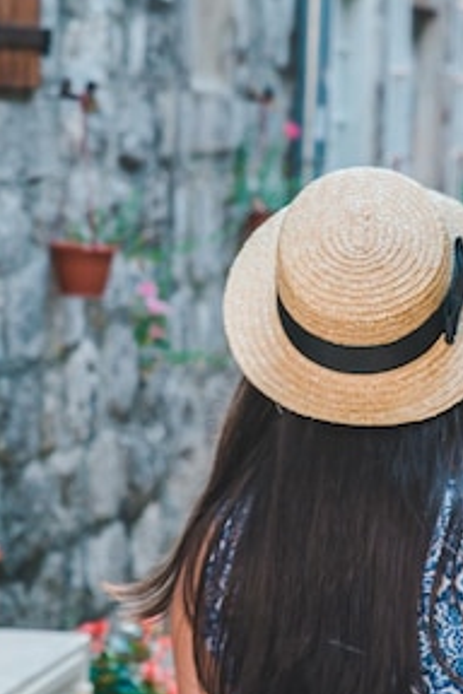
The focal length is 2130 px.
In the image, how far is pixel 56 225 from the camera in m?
5.48

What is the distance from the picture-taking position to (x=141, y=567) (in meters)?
6.53

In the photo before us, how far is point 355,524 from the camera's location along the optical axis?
2087 mm

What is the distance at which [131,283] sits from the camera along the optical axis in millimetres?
6229

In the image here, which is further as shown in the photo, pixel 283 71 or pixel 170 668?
pixel 283 71

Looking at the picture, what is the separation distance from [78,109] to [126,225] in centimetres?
57

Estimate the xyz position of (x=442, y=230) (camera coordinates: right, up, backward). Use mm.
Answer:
(209, 116, -2114)

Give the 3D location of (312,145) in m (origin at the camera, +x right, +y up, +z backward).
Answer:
(0.31, 0.78, -8.32)

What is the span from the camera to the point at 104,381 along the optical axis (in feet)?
19.7

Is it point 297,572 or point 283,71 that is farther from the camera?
point 283,71

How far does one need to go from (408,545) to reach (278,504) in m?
0.14

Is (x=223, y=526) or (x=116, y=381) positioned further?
(x=116, y=381)

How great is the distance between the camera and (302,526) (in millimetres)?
2106

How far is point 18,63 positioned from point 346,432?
3.06 m

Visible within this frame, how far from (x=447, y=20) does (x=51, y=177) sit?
7215mm

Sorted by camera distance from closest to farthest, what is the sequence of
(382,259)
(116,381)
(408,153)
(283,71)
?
1. (382,259)
2. (116,381)
3. (283,71)
4. (408,153)

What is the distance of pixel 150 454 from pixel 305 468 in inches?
175

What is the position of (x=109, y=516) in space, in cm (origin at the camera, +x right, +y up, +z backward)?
(-35, -49, -610)

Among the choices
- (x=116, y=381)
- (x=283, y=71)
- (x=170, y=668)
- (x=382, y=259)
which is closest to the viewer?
(x=382, y=259)

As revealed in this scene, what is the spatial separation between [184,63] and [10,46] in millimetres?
1801

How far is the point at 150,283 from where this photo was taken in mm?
6234

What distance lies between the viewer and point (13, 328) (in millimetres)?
5171

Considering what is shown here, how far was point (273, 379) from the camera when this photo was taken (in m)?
2.12
